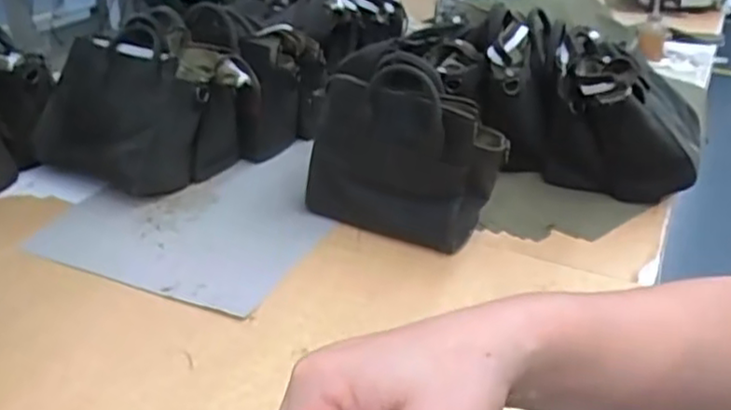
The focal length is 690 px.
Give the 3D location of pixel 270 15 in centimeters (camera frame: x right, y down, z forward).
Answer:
(-18.5, -37.1, 134.4)

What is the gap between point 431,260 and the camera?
927mm

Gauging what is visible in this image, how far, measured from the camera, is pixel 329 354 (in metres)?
0.25

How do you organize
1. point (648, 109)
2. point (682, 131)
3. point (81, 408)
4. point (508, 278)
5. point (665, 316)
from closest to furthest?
point (665, 316)
point (81, 408)
point (508, 278)
point (648, 109)
point (682, 131)

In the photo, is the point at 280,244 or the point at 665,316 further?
the point at 280,244

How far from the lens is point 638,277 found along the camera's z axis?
0.92 m

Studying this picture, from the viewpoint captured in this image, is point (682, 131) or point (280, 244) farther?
point (682, 131)

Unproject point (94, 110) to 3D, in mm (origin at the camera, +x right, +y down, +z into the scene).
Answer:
(-407, -142, 1032)

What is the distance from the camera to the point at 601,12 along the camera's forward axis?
5.626 ft

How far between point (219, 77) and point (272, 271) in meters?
0.30

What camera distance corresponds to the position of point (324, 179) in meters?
0.97

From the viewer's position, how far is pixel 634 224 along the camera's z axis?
100.2 centimetres

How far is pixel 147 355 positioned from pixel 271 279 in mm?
184

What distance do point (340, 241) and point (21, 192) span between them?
1.605 feet

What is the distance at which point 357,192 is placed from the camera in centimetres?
96.4

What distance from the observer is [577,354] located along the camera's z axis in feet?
0.91

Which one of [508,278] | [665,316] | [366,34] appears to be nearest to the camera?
[665,316]

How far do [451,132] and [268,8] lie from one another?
25.39 inches

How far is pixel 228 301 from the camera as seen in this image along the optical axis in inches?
32.72

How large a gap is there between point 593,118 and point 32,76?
82.5 centimetres

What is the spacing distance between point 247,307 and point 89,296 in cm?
19.4

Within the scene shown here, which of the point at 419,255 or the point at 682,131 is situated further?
the point at 682,131

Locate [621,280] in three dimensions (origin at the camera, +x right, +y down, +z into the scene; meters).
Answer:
(0.342, 0.102, 0.920)
